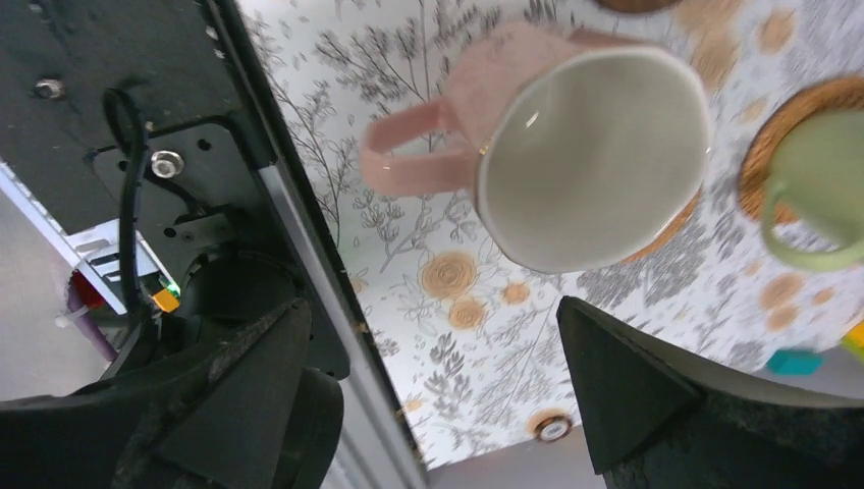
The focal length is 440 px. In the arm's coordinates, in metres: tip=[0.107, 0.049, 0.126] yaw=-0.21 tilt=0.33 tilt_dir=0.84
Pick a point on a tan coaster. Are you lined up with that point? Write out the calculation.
Tan coaster: pixel (838, 94)
Where the gripper would land: (399, 162)
Offset right in the image ≈ 0.279 m
Offset up in the image ≈ 0.025 m
Image right, in the arm's axes = (cos(yaw), sin(yaw)) = (cos(-0.21), sin(-0.21)) = (0.978, -0.208)
Image up, in the arm's axes = (-sin(yaw), cos(yaw)) = (0.208, 0.978)
Move = offset right · image right + offset up · image up = 0.279 · (0.978, -0.208) + 0.025 · (0.208, 0.978) = (0.278, -0.034) m
Goal = tip + move = (0.107, 0.049) + (0.278, -0.034) = (0.385, 0.015) m
Distance to move = √(0.278² + (-0.034)²) = 0.280 m
Lined up (within 0.02 m)? 0.280 ≥ 0.02, so no
